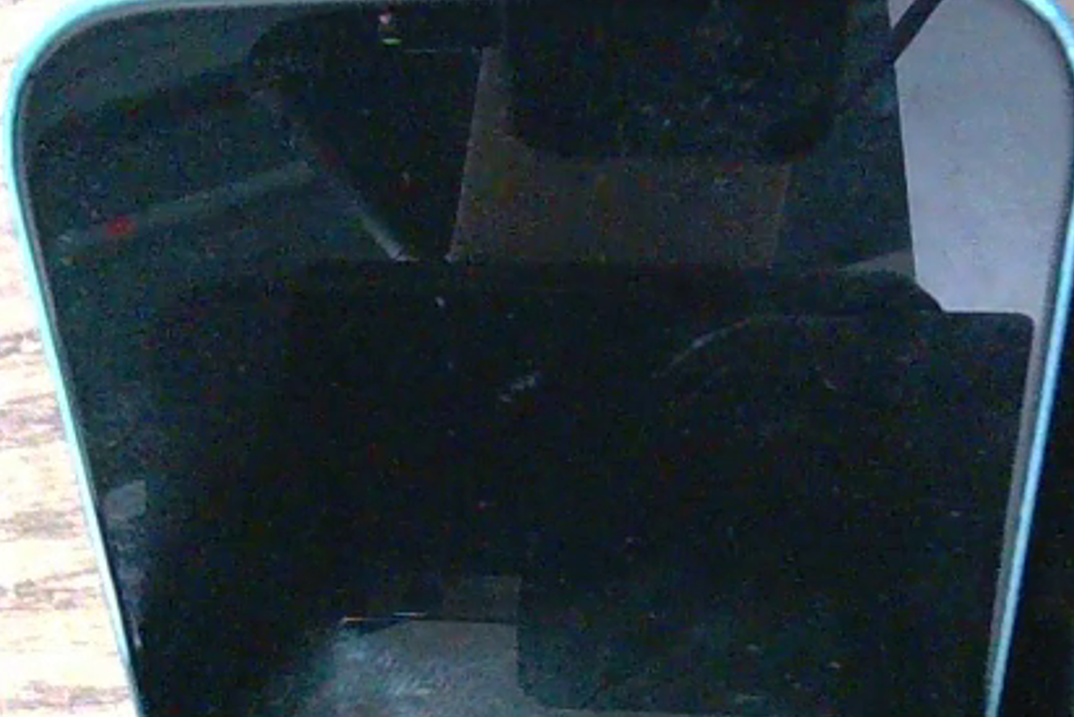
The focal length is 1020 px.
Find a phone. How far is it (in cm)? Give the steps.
Position in the image: (559, 337)
Edge pixels: (90, 514), (1031, 507)
Size in the image = √((1031 - 90)² + (514 - 507)²) = 941 px
Actual size ≈ 7.0 cm
Depth = focal length · actual size / size in the image = 1020 · 7.0 / 941 = 7.6 cm
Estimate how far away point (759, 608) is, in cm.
7.7
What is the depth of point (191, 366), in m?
0.073
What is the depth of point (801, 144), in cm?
6.4
